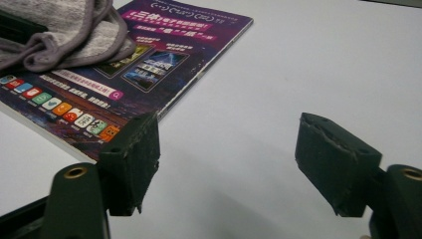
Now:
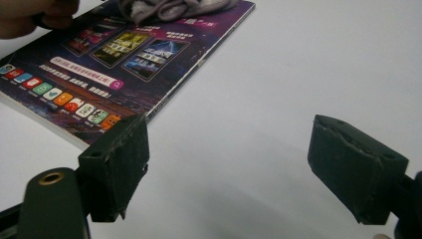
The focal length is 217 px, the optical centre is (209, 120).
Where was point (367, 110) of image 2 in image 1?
[363, 124]
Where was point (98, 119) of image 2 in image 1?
[96, 129]
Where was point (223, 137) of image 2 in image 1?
[221, 150]
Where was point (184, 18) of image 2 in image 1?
[184, 30]
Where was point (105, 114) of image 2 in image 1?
[103, 124]
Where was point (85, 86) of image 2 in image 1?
[84, 96]
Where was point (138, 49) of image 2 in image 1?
[138, 60]
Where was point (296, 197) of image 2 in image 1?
[293, 211]
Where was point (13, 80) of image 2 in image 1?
[13, 90]
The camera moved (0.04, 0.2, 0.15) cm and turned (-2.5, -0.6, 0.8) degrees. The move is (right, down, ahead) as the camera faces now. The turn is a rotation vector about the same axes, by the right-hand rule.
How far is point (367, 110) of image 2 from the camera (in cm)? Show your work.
Same point in image 1: (363, 124)
Lens distortion: small
With the camera's turn undone = (363, 124) rotated by (2.5, 0.6, -0.8) degrees = (366, 112)
Parallax in y = 112 - 110 = 2 px, too small to triangulate
Estimated depth ≈ 16.2 cm
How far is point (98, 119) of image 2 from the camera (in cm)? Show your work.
Same point in image 1: (96, 129)
Lens distortion: small
With the camera's turn undone = (96, 129) rotated by (2.5, 0.6, -0.8) degrees = (99, 121)
Parallax in y = 121 - 119 = 2 px, too small to triangulate
Estimated depth ≈ 15.9 cm
